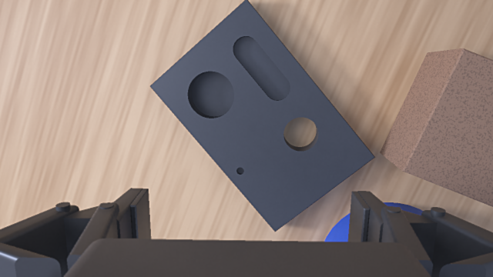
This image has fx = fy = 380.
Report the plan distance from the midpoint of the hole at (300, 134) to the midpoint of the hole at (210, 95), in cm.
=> 6
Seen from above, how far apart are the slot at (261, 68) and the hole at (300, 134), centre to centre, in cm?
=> 5
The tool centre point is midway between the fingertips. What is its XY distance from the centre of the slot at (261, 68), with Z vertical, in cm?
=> 6
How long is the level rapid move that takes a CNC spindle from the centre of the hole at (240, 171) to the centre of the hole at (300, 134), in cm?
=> 5
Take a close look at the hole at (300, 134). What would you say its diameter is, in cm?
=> 2
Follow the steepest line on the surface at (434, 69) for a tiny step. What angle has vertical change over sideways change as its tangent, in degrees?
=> 90
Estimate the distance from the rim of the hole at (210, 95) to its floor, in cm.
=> 1
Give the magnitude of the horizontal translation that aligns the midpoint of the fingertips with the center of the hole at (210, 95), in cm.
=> 5
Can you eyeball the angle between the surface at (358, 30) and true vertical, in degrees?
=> 90
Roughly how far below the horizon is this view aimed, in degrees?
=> 79
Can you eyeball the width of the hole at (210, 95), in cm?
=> 3
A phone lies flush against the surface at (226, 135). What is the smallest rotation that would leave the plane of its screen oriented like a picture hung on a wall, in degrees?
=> 90
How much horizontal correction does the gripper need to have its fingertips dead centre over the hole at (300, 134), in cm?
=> 3
